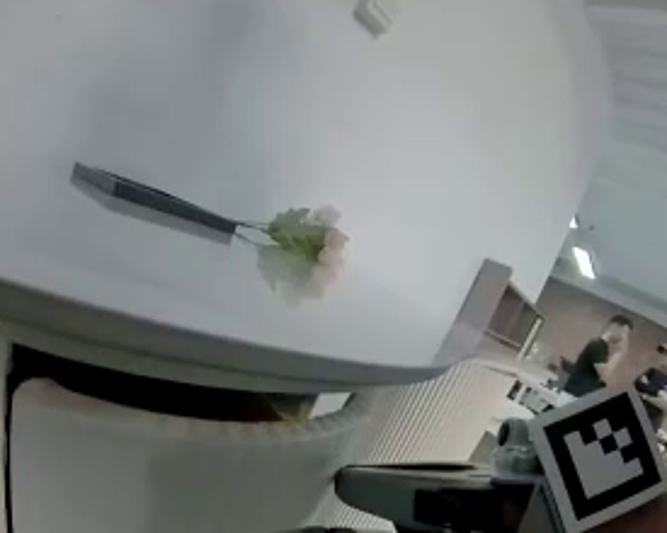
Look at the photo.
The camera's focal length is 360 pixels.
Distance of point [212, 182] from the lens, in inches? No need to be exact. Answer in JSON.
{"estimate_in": 27}
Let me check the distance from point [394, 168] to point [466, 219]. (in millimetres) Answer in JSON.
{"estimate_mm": 477}
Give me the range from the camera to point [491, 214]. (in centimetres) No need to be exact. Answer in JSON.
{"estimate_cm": 147}
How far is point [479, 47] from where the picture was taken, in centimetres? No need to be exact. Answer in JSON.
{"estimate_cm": 110}
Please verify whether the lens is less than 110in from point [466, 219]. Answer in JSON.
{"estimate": true}
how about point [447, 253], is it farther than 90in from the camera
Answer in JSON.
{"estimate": false}
